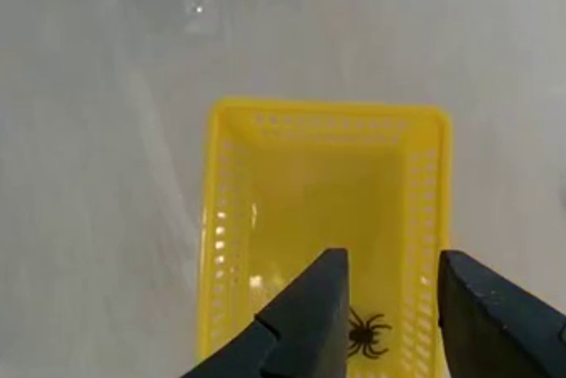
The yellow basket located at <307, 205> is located 19.7 cm from the end effector's fingertips.
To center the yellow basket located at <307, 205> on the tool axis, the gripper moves 3.8 cm left and 6.0 cm down.
